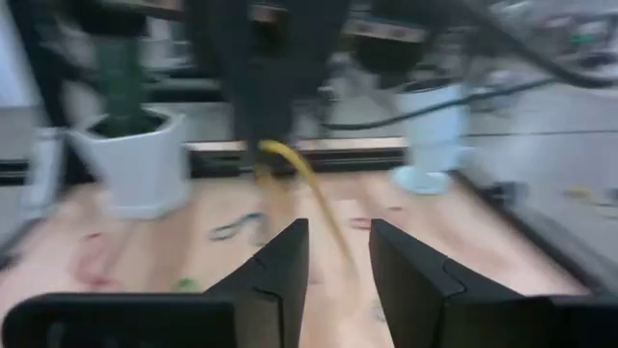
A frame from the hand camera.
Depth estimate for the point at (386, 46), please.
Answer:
It's roughly 17.6 cm from the lens.
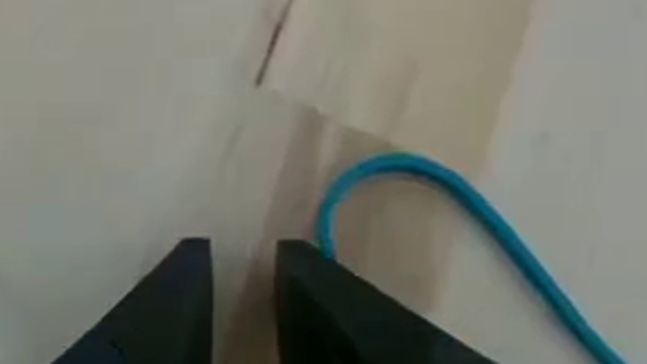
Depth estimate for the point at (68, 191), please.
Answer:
It's roughly 10.8 cm from the lens.
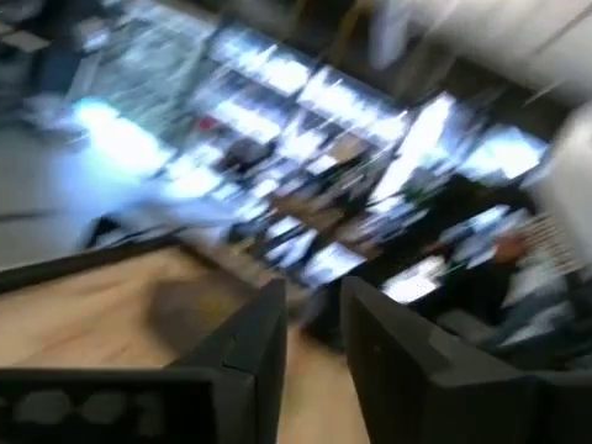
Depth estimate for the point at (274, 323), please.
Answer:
It's roughly 7.6 cm from the lens.
